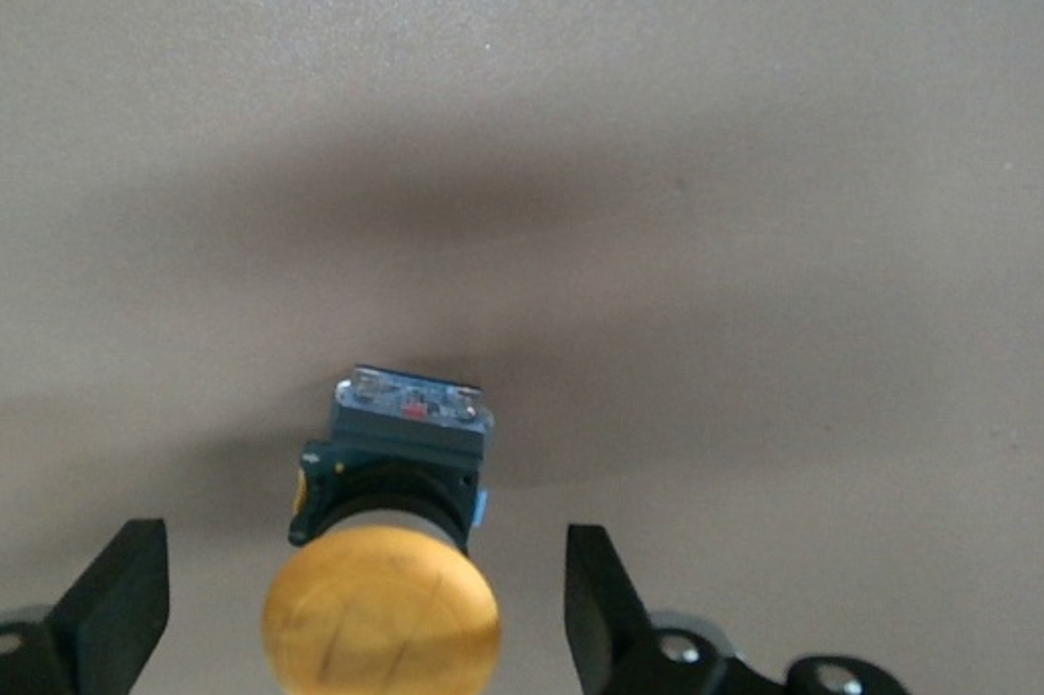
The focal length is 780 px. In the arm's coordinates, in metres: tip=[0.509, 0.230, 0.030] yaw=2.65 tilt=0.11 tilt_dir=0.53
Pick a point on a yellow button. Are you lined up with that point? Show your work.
Yellow button: at (379, 639)
Spot straight below the gripper: (372, 552)
Offset right in the picture ≈ 0.006 m
Offset up in the picture ≈ 0.011 m (measured parallel to the ground, though from here the point appears below the landing spot)
Picture right, in the arm's axes = (cos(yaw), sin(yaw)) = (cos(2.65), sin(2.65)) = (-0.882, 0.472)
Picture up, in the arm's axes = (-sin(yaw), cos(yaw)) = (-0.472, -0.882)
Move = offset right × picture right + offset up × picture up = 0.006 × (-0.882, 0.472) + 0.011 × (-0.472, -0.882) = (-0.010, -0.007) m
New position = tip + move = (0.509, 0.230) + (-0.010, -0.007) = (0.499, 0.223) m
Length of the move = √((-0.010)² + (-0.007)²) = 0.012 m
Lined up (within 0.02 m)? 0.012 < 0.02, so yes
